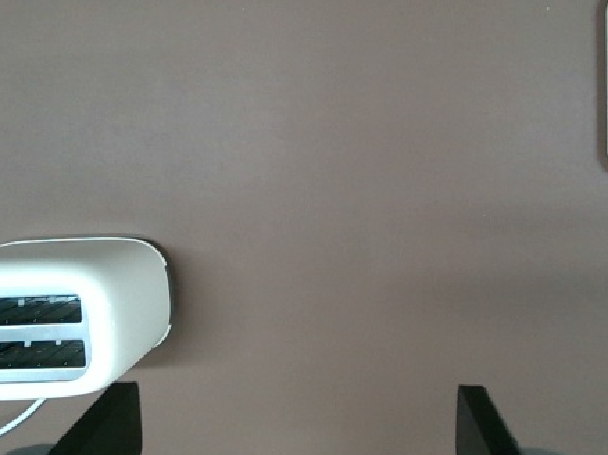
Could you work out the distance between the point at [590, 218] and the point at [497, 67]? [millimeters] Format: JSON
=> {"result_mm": 206}
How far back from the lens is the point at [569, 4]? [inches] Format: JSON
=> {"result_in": 22.9}
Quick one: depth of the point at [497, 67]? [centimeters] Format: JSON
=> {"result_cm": 59.5}
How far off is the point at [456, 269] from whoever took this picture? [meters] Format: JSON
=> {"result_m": 0.622}
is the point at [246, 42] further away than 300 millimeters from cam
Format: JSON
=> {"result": true}
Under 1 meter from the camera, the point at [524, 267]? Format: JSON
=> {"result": true}
